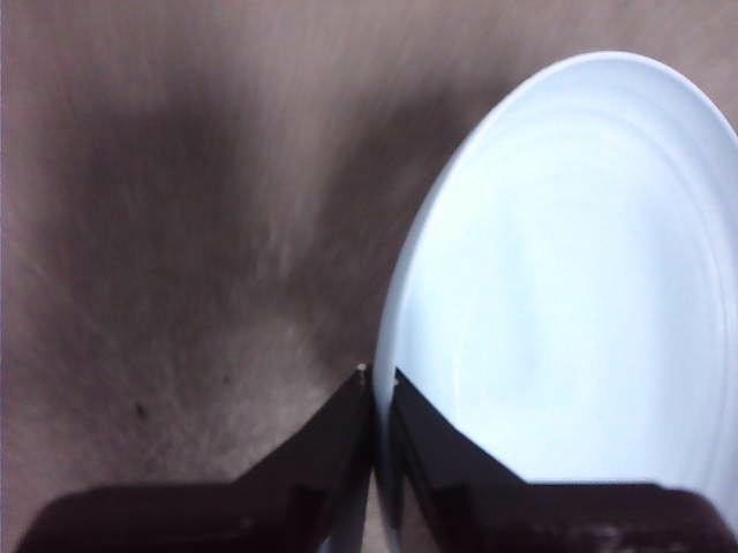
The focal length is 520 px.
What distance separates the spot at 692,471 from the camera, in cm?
~21.0 centimeters

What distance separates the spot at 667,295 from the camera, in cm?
~21.1 centimeters

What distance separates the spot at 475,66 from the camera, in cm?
~24.1 centimeters

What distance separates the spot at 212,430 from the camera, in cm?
~18.4 centimeters

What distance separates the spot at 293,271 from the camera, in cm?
~20.1 centimeters

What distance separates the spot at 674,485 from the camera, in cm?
~20.5 centimeters

